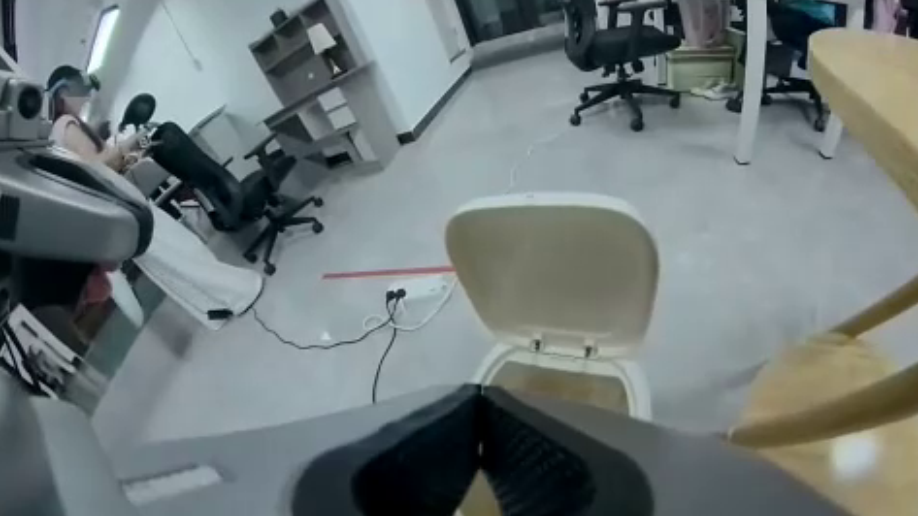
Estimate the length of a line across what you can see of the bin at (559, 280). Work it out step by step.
Actual span ≈ 18.3 cm
Opposite edges: (468, 299), (651, 308)
Apparent span = √((651 − 468)² + (308 − 299)²) = 183 px
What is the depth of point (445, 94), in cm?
273.3
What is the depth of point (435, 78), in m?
2.577
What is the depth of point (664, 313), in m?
0.702
